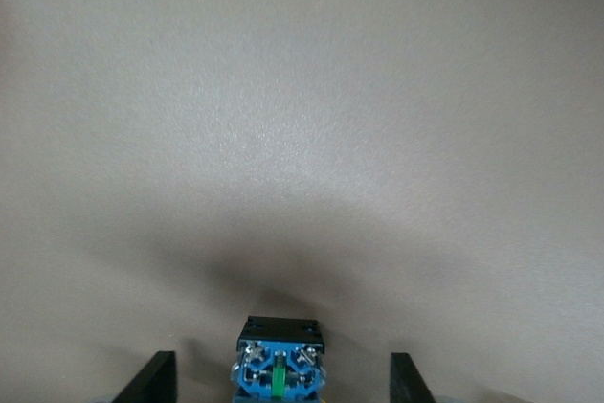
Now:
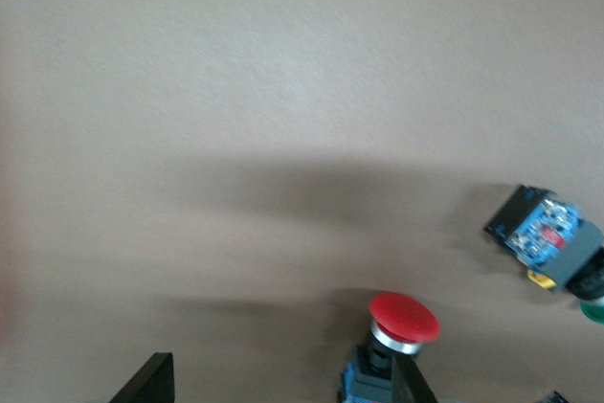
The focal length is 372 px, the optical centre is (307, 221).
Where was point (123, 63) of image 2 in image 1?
[150, 141]
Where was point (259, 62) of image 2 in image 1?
[303, 192]
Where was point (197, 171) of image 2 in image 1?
[189, 285]
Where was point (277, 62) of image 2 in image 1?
[321, 199]
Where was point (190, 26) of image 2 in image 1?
[241, 130]
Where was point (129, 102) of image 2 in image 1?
[139, 184]
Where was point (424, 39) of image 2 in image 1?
[479, 227]
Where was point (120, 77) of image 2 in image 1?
[139, 153]
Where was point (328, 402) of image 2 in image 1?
out of view
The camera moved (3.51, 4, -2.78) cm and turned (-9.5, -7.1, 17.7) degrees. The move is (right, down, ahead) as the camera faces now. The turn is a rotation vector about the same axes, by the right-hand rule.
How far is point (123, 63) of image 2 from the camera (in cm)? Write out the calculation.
Same point in image 1: (150, 141)
Lens distortion: small
With the camera's turn undone = (150, 141) rotated by (9.5, 7.1, -17.7) degrees = (171, 125)
Shift in y = 125 − 63 = 62 px
Pixels from centre = 125 − 221 = -96 px
Depth = (focal length × move down − pixels from centre × move ahead) / shift = (372 × 4 − (-96) × (-2.78)) / 62 = (1488 − 266.88) / 62 = 1221.12 / 62 = 19.7 cm
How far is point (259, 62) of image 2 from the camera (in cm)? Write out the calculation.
Same point in image 1: (303, 192)
Lens distortion: small
With the camera's turn undone = (303, 192) rotated by (9.5, 7.1, -17.7) degrees = (331, 125)
Shift in x = 331 − 259 = 72 px
Pixels from centre = 331 − 307 = 24 px
Depth = (focal length × move right − pixels from centre × move ahead) / shift = (372 × 3.51 − 24 × (-2.78)) / 72 = (1305.72 − (-66.72)) / 72 = 1372.44 / 72 = 19.1 cm
